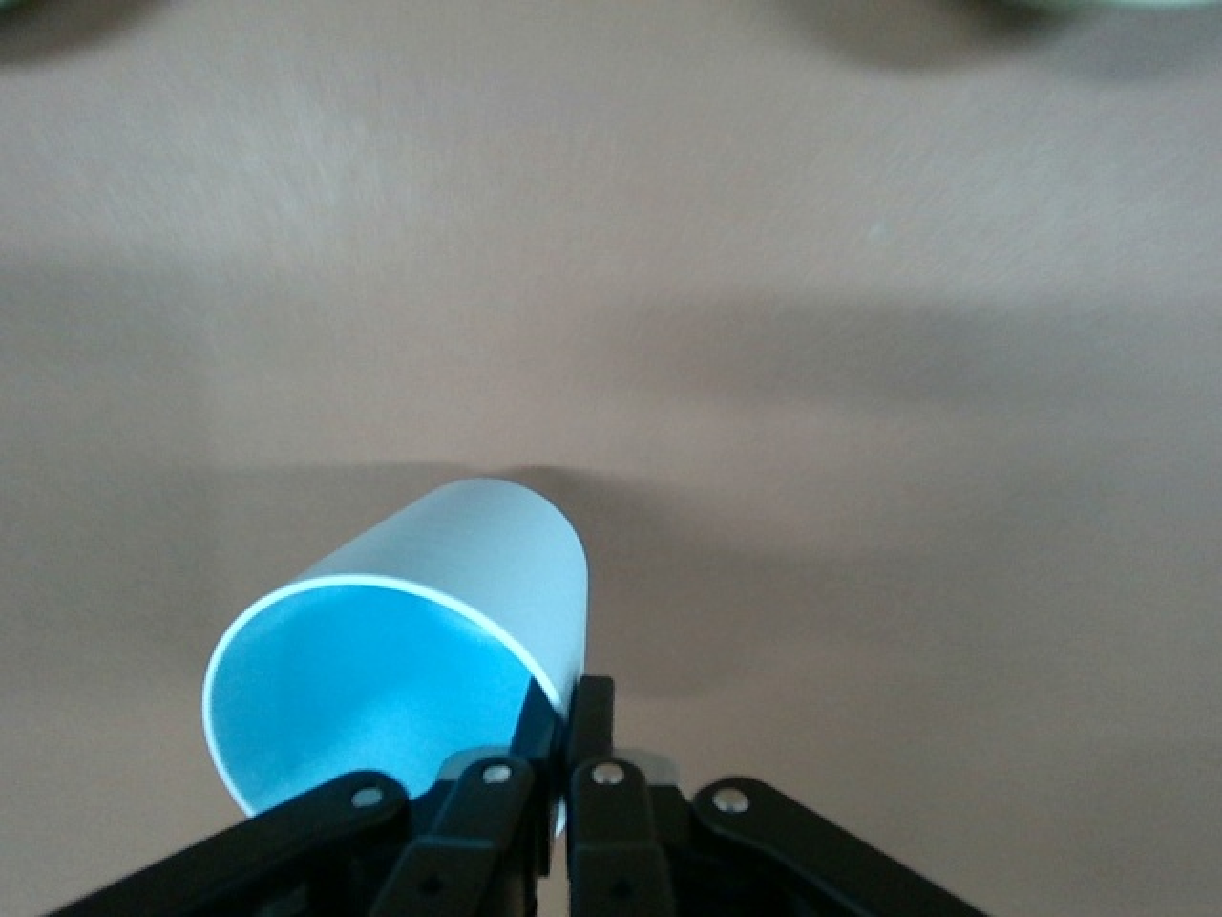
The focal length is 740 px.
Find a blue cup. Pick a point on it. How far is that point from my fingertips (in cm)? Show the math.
Where the fingertips would meet: pixel (570, 746), depth ≈ 16.4 cm
Blue cup: pixel (411, 640), depth ≈ 22.9 cm
Ahead = object depth - fingertip depth = 22.9 - 16.4 = 6.5 cm
Right of the fingertips ≈ -5.3 cm
Down from the fingertips ≈ -0.8 cm
Straight-line distance = √(ahead² + right² + down²) = √(6.5² + (-5.3)² + (-0.8)²) = 8.4 cm
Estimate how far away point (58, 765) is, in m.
0.27
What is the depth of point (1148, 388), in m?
0.24
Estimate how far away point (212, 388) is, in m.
0.23
